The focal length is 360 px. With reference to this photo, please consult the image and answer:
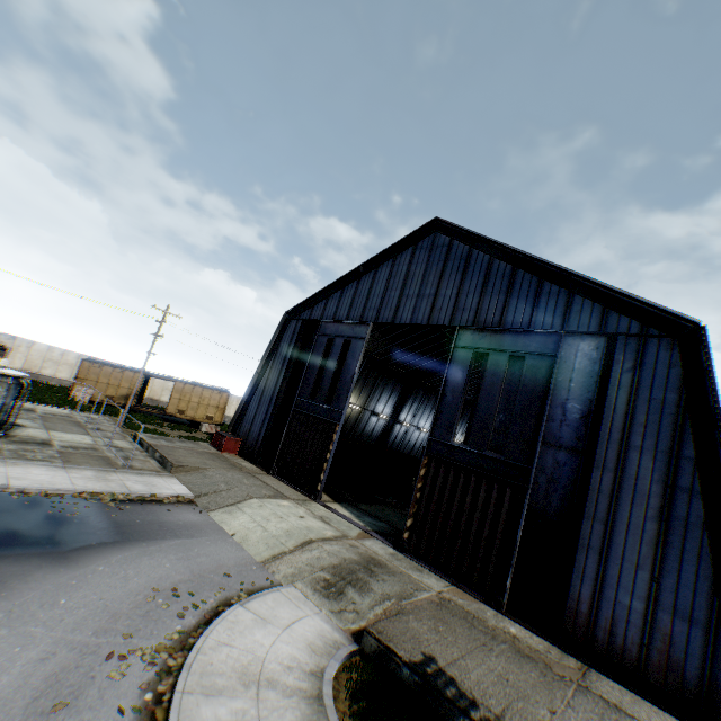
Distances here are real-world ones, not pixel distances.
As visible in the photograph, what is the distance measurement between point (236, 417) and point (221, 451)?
11.4 feet

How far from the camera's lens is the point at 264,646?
812 cm

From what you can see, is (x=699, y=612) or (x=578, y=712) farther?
(x=699, y=612)

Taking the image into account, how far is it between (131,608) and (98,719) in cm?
288

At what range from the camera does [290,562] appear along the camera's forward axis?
12516mm

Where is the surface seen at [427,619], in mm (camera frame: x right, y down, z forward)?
(1958, 7553, 10531)

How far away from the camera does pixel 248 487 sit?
18.5 metres

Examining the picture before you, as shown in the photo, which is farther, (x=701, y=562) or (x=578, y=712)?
(x=701, y=562)

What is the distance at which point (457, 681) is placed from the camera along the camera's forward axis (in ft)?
26.7

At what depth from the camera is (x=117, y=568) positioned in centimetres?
967

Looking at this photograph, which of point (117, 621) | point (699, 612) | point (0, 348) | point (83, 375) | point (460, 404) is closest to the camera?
point (117, 621)

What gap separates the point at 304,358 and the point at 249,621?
17.9 meters

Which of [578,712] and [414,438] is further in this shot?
[414,438]

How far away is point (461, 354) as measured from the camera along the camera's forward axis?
16.8m

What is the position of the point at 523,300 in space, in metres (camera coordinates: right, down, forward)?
(7.18, -2.66, 15.89)

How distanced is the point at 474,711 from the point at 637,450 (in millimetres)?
9092

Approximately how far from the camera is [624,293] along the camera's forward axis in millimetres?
13102

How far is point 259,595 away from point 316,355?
50.1 ft

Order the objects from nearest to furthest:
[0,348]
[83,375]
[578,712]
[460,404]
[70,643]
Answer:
[70,643]
[578,712]
[460,404]
[0,348]
[83,375]

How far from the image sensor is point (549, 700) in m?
8.45

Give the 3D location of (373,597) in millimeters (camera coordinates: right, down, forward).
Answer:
(399, 7303, 11102)

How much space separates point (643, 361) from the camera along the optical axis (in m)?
12.4

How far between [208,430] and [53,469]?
21.4m
